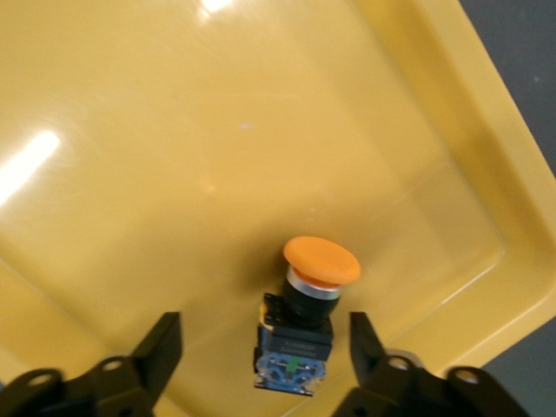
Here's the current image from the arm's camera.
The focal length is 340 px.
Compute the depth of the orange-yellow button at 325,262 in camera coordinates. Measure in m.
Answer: 0.157
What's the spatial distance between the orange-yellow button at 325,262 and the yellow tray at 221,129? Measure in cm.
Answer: 8.2
